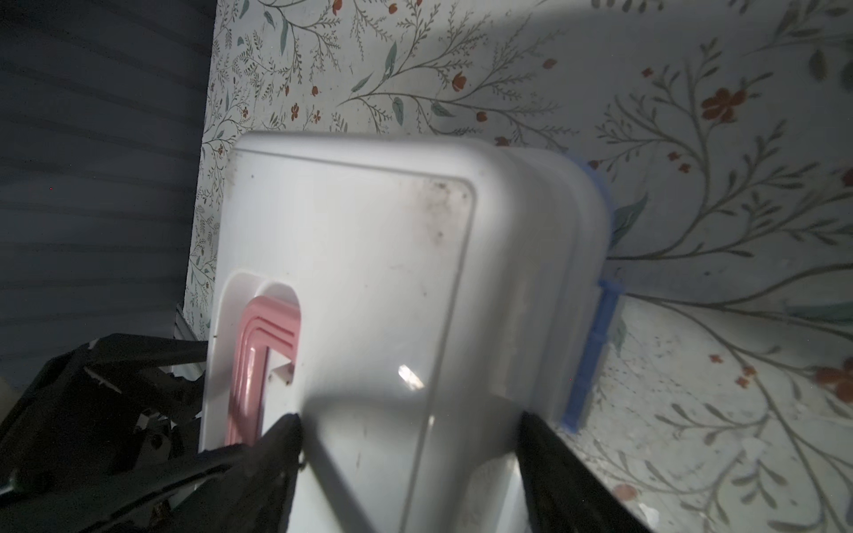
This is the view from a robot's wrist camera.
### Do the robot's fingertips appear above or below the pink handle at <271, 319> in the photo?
Below.

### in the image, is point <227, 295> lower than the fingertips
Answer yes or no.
No.

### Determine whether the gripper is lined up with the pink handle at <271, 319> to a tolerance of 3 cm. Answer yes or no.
No.

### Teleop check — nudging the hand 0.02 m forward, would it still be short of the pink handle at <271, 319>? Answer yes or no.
Yes.

